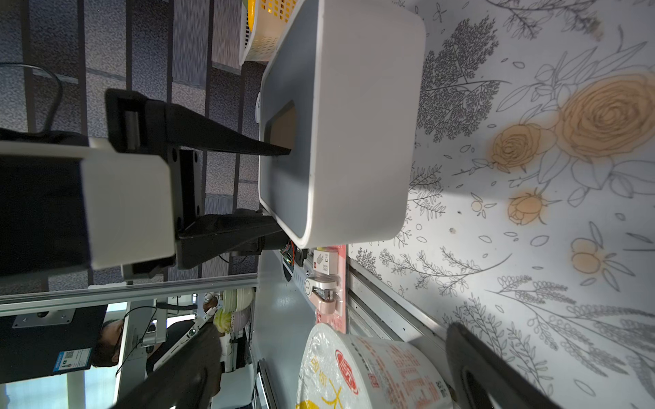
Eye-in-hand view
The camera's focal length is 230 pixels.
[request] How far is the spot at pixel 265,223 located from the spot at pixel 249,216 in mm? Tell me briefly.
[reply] 14 millimeters or so.
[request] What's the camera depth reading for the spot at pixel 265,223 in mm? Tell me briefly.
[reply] Estimated at 167 millimeters.
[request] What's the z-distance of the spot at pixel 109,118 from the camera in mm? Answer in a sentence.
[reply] I'd say 121 millimeters.
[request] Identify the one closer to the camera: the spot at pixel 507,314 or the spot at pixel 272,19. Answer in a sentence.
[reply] The spot at pixel 507,314 is the nearer one.
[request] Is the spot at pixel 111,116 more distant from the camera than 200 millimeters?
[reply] No.
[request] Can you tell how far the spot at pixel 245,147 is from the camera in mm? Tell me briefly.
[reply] Around 151 millimeters.
